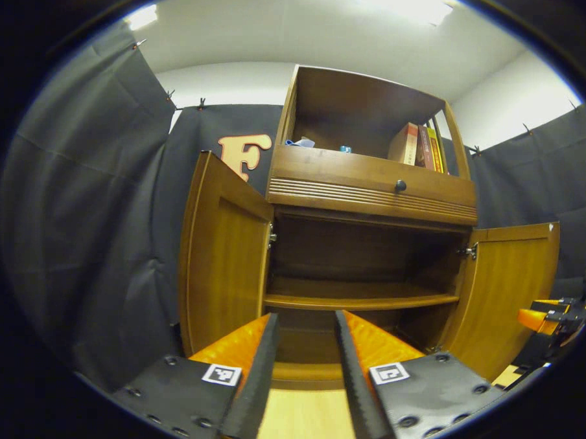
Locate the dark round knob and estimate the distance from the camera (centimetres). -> (400, 186), 36 centimetres
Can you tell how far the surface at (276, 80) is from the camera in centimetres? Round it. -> 99 centimetres.
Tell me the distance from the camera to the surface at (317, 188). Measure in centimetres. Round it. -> 37 centimetres.
